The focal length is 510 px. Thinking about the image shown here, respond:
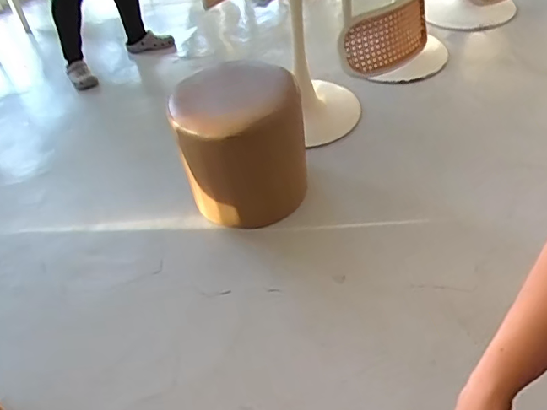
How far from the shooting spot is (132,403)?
1.34 meters

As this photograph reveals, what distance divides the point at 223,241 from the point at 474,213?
84.8 cm

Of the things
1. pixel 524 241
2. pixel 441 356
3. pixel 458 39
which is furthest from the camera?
pixel 458 39

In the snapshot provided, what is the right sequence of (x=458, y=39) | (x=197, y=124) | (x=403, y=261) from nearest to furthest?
(x=197, y=124) → (x=403, y=261) → (x=458, y=39)

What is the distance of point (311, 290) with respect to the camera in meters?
1.50

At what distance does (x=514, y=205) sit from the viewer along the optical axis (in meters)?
1.74

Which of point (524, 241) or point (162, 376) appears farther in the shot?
point (524, 241)

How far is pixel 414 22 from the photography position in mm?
1587

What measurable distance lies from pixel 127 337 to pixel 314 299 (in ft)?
1.79

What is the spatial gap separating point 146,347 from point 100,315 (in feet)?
0.57

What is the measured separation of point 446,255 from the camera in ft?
5.48

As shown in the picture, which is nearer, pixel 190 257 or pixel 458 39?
pixel 190 257

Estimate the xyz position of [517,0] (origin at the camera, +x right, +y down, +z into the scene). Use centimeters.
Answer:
(114.0, -95.5, 236.7)

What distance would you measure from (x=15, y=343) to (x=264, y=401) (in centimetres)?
72.4

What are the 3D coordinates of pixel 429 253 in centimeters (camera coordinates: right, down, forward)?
(50.4, 15.7, 164.3)

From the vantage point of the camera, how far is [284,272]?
1.51 meters

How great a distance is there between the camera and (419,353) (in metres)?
1.30

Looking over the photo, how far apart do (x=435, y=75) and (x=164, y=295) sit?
5.073ft

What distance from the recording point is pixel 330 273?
151.3 centimetres

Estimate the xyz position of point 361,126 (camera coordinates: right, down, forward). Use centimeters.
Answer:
(36.3, -32.1, 208.7)

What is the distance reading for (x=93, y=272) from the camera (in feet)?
5.06

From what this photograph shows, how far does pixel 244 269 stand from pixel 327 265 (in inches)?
9.87

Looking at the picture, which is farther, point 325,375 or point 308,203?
point 308,203
